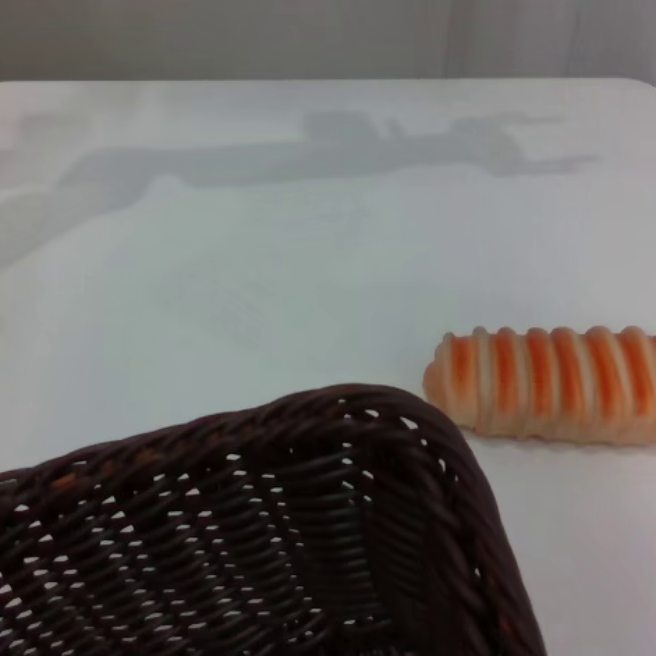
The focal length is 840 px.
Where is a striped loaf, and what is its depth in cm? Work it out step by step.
Position in the image: (630, 386)
Edge pixels: (575, 332), (575, 440)
Apparent size = 440 - 332 = 108 px
Real size ~ 5.6 cm
Depth = focal length * real size / apparent size = 840 * 5.6 / 108 = 43.6 cm
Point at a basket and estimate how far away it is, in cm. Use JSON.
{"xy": [316, 528], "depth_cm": 30.0}
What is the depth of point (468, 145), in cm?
67.1
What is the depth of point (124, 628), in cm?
30.9
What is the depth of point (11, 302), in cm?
50.3
